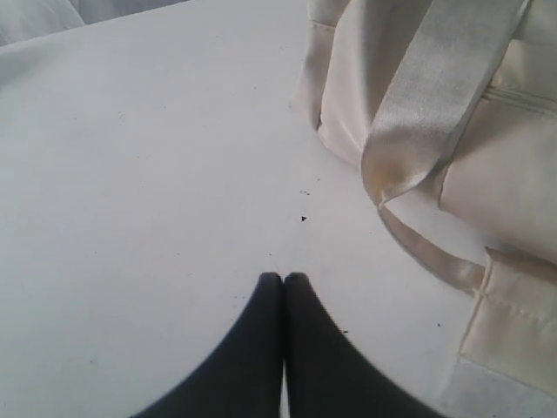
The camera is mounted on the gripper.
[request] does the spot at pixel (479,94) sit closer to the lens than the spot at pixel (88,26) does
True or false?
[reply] True.
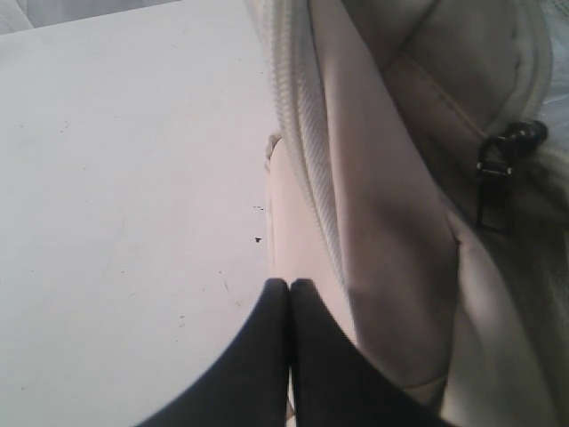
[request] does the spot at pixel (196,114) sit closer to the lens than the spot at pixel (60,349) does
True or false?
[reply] False.
